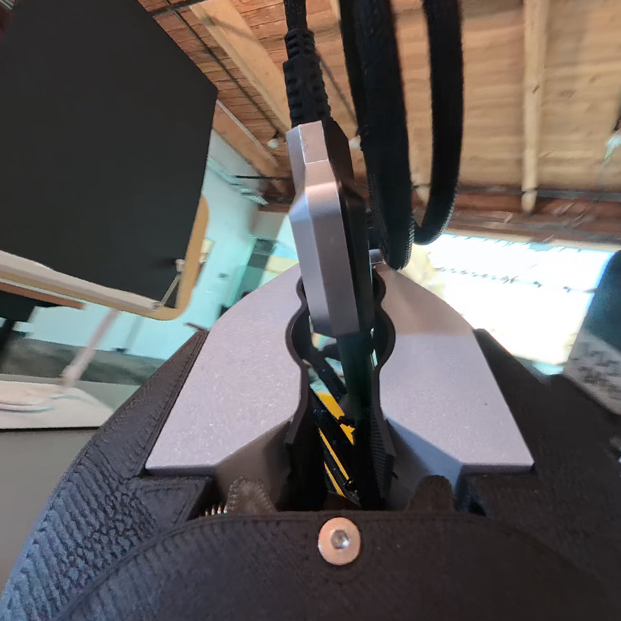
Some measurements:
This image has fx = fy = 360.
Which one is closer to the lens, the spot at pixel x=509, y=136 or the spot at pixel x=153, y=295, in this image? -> spot at pixel x=153, y=295
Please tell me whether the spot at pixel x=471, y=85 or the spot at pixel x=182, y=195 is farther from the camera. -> spot at pixel x=471, y=85
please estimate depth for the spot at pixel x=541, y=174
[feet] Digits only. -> 12
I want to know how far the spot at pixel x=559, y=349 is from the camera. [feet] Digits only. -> 15
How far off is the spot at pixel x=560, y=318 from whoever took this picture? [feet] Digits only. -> 15
